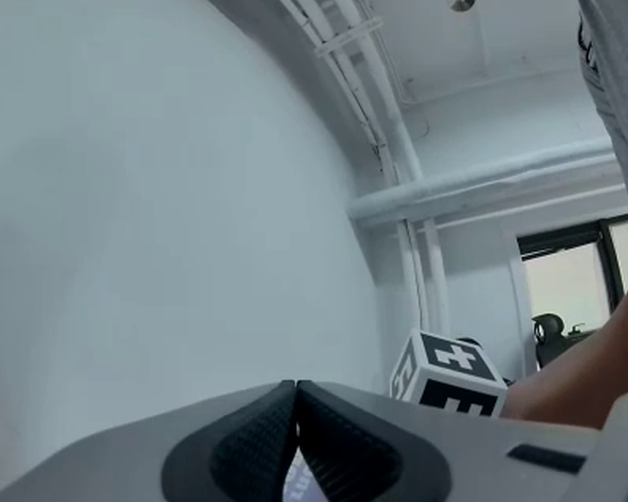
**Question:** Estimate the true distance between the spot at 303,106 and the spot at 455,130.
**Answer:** about 1.36 meters

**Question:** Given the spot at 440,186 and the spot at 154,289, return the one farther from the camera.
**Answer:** the spot at 440,186

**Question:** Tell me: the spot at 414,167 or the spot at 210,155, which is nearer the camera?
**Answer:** the spot at 210,155

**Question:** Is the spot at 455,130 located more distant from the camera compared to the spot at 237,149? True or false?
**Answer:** true

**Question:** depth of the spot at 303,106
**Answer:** about 1.34 meters

